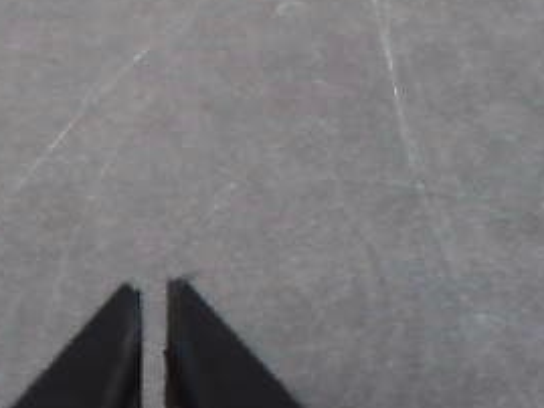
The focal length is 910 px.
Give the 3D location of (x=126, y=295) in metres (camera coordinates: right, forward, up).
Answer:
(-0.019, 0.118, -0.012)

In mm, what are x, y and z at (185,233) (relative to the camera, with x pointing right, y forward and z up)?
(-29, 309, -10)

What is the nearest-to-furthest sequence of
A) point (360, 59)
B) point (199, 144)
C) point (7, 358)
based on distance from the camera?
point (7, 358), point (199, 144), point (360, 59)

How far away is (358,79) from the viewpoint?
1.260 feet

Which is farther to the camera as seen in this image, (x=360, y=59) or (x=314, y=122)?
(x=360, y=59)

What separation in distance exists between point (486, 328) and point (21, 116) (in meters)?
0.190

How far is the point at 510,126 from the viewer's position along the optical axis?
36.4 cm

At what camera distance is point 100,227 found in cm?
30.9

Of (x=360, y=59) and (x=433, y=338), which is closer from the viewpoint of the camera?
(x=433, y=338)

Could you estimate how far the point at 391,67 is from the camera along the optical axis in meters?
0.393

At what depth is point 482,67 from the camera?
0.396 meters

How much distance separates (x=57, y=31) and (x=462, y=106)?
18.0 centimetres

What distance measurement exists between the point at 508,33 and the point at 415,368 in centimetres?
20.0

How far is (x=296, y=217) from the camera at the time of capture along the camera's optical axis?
12.53 inches

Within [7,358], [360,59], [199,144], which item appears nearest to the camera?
[7,358]

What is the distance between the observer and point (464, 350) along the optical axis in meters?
0.279

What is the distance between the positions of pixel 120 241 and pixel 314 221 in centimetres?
6.6

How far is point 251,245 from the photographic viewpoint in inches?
12.07

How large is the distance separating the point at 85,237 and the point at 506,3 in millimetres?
243

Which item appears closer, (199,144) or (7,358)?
(7,358)

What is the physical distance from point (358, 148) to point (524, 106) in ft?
0.240

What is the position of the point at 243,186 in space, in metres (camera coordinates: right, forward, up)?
(-0.010, 0.329, 0.006)

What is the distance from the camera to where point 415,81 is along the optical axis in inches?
15.19
